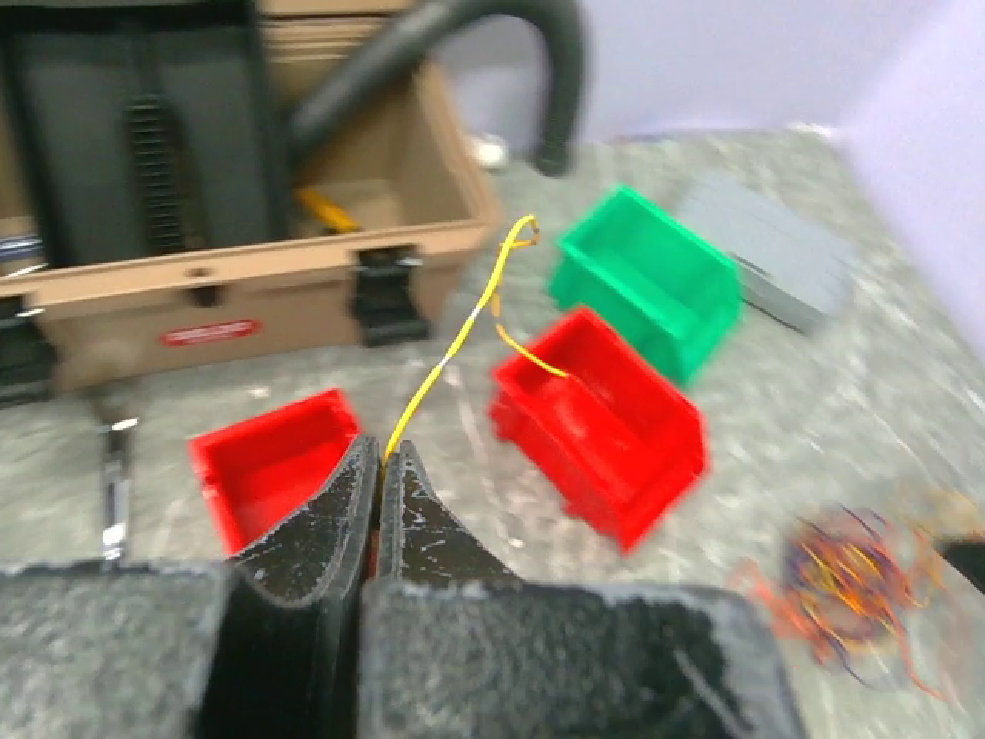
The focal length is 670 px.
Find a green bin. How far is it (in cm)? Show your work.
Position in the image: (633, 247)
Edge pixels: (570, 230), (721, 337)
Apparent span = √((721 − 570)² + (337 − 230)²) = 185 px
Real span ≈ 18.2 cm
Distance from the camera = focal length × real span / apparent span = 670 × 18.2 / 185 = 65.9 cm
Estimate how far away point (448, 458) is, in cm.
59.1
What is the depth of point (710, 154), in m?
0.840
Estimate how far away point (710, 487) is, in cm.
61.3
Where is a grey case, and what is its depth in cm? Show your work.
Position in the image: (791, 257)
Edge pixels: (681, 206), (848, 300)
Apparent span = √((848 − 681)² + (300 − 206)²) = 192 px
Real span ≈ 19.8 cm
Distance from the camera = focal length × real span / apparent span = 670 × 19.8 / 192 = 69.1 cm
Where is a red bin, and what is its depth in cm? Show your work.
Position in the image: (602, 424)
Edge pixels: (547, 475), (653, 369)
Apparent span = √((653 − 547)² + (475 − 369)²) = 150 px
Real span ≈ 12.8 cm
Distance from the camera = focal length × real span / apparent span = 670 × 12.8 / 150 = 57.2 cm
